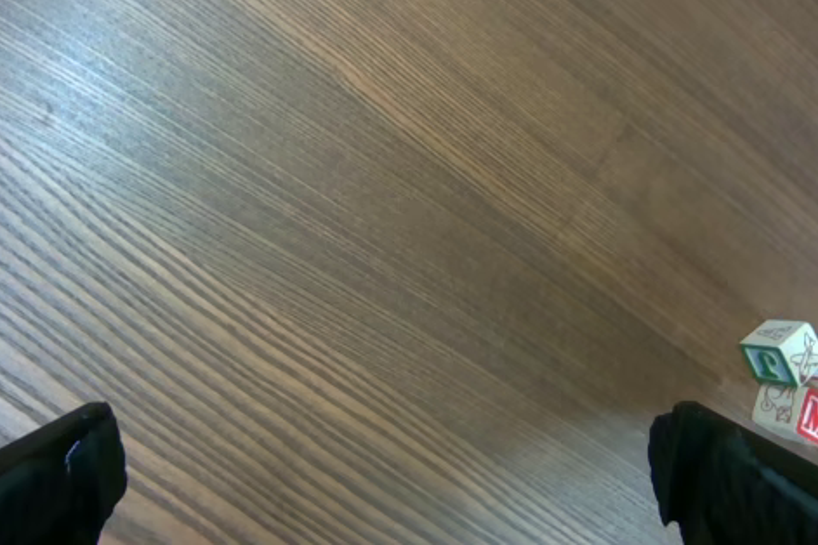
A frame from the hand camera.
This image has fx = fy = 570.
(1) Compared with the jaws, is the red-lettered cube at [798, 412] on the left or the right?
[A] right
[B] left
Solution: [A] right
(2) Ignoring left-right and up-down, how far ahead of the fingers along the gripper's pointing direction is the red-lettered cube at [798, 412]?
[A] 13 cm
[B] 9 cm
[C] 19 cm
Solution: [C] 19 cm
